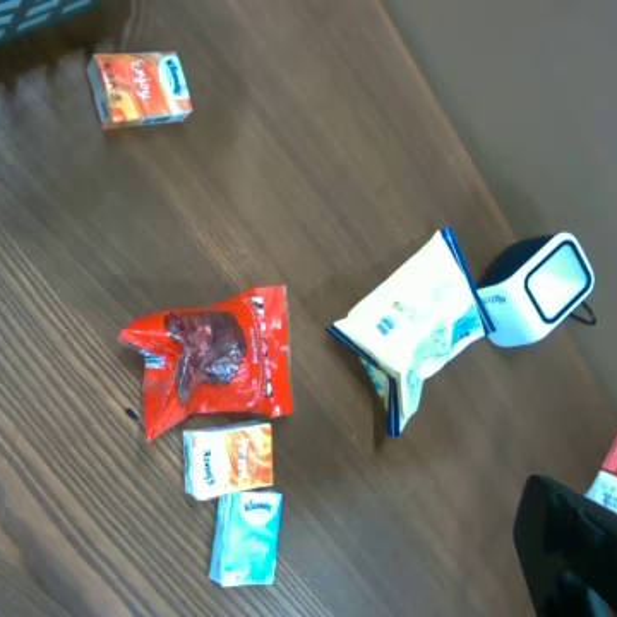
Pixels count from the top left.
How much more forward travel do the fingers need to be level with the small orange box at pixel (137, 79)? A rough figure will do.
=> Along where the gripper points, the separation between its tips and the small orange box at pixel (137, 79) is 40 cm.
sideways move needed to align with the small orange box at pixel (137, 79)? A rough figure will do.
=> The TCP must translate sideways to align with the small orange box at pixel (137, 79), by 8 cm to the left.
Is the gap between the fingertips and the red snack bag at pixel (216, 350) smaller than 20 cm? Write 1 for yes and 0 for no.
=> 0
